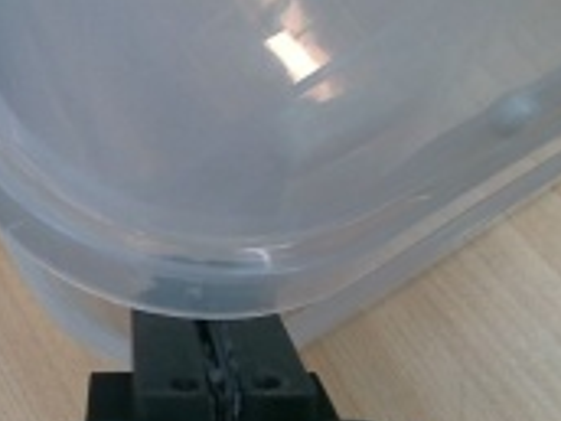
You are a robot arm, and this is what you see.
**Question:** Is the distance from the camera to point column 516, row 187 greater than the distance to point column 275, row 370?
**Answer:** Yes.

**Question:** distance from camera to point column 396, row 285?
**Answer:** The depth is 9.3 inches.

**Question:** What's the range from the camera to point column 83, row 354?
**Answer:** I'd estimate 8.7 inches.

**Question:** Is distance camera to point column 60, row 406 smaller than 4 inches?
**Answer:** No.

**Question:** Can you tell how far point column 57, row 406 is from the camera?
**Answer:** I'd say 8.5 inches.

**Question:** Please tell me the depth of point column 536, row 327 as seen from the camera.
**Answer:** It's about 9.3 inches away.

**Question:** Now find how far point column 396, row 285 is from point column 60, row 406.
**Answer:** About 4.5 inches.

